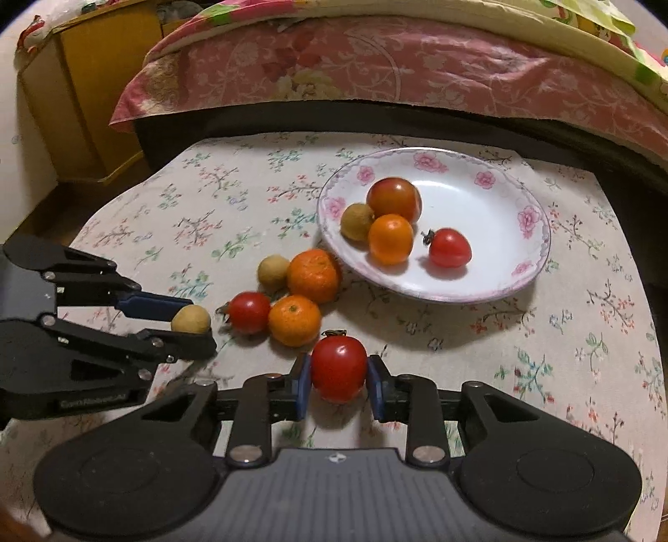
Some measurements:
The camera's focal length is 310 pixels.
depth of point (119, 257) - 10.1 inches
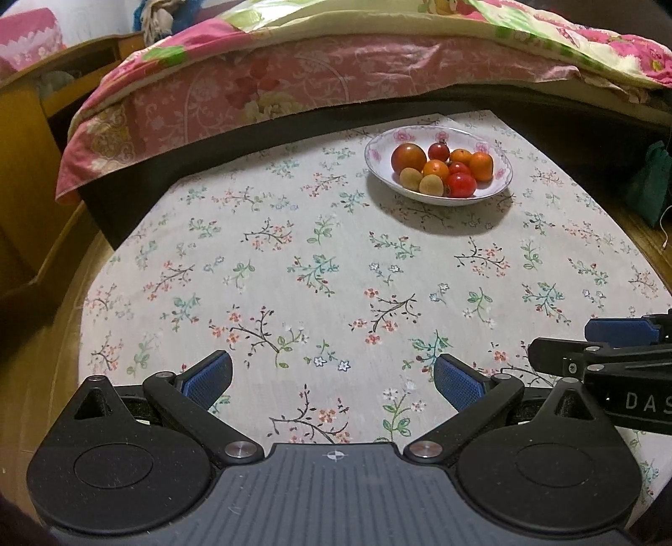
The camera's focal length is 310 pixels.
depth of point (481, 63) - 15.6 inches
